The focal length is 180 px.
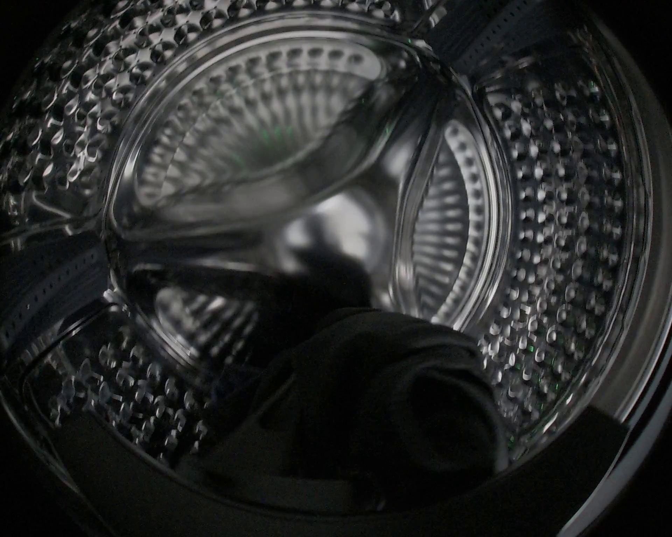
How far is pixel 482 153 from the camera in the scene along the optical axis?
0.177 m

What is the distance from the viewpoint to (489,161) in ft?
0.589

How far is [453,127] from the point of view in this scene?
0.159m

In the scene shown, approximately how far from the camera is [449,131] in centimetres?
16.1

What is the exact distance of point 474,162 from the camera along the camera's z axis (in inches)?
7.34

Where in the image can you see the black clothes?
(377, 399)

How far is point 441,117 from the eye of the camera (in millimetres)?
146

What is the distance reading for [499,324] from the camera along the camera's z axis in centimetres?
19.5

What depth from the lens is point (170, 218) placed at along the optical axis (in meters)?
0.131
